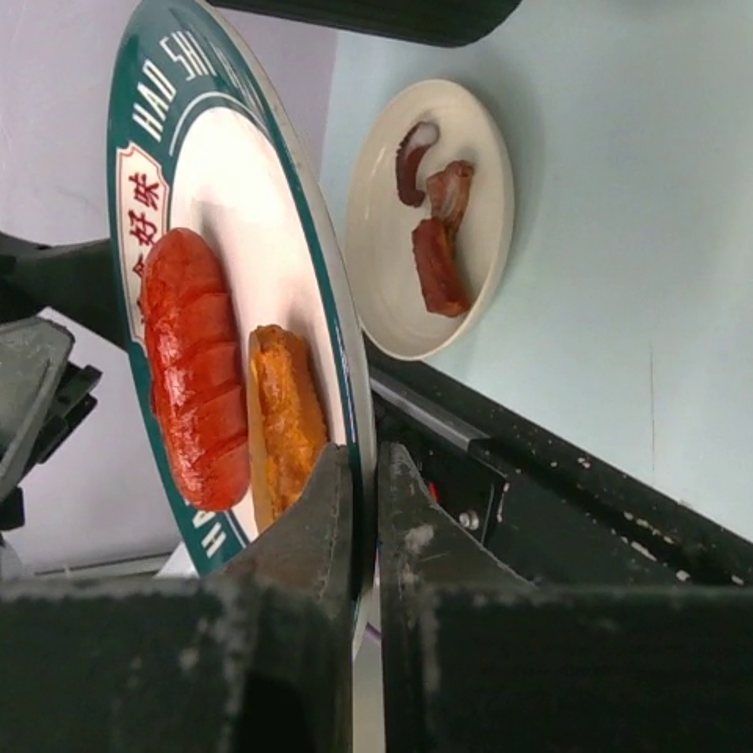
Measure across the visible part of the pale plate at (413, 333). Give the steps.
Actual size ≈ 19.4 cm
Edges: (418, 358), (442, 80)
Apparent size = √((442 - 418)² + (358 - 80)²) = 279 px
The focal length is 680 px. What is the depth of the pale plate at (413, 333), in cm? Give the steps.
Depth = focal length × actual size / apparent size = 680 × 19.4 / 279 = 47.3 cm
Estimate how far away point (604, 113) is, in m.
0.373
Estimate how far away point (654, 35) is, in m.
0.345
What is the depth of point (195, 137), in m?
0.205
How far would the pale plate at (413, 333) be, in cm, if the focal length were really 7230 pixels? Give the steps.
Depth = focal length × actual size / apparent size = 7230 × 19.4 / 279 = 502.7 cm
